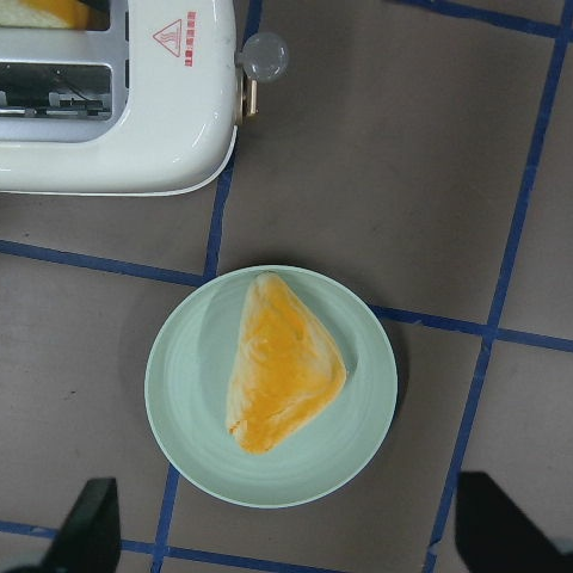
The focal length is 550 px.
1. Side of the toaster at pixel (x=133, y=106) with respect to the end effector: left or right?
left
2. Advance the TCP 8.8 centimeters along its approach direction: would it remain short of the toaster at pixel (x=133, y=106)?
yep
